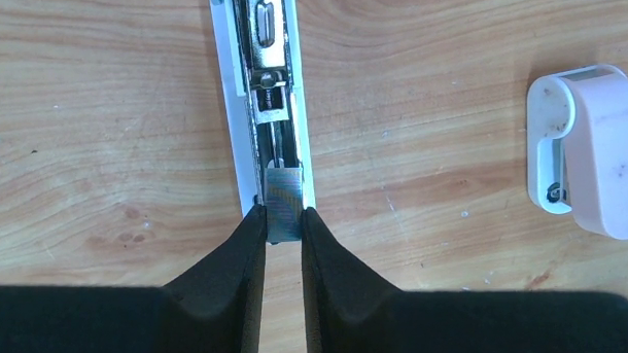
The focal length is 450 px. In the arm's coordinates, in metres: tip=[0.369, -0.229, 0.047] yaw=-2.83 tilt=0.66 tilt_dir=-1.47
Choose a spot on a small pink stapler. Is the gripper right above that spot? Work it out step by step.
Small pink stapler: pixel (587, 147)
Spot straight below the gripper: (269, 184)
Gap right in the image ≈ 0.116 m
Gap up in the image ≈ 0.020 m
Image right, in the arm's axes = (cos(yaw), sin(yaw)) = (cos(-2.83), sin(-2.83)) = (-0.952, -0.307)
Image up, in the arm's axes = (-sin(yaw), cos(yaw)) = (0.307, -0.952)
Move = gap right · image right + gap up · image up = 0.116 · (-0.952, -0.307) + 0.020 · (0.307, -0.952) = (-0.104, -0.055) m
Goal = tip + move = (0.369, -0.229) + (-0.104, -0.055) = (0.265, -0.284) m
Distance to move = √((-0.104)² + (-0.055)²) = 0.118 m
Lined up (within 0.02 m)? 0.118 ≥ 0.02, so no
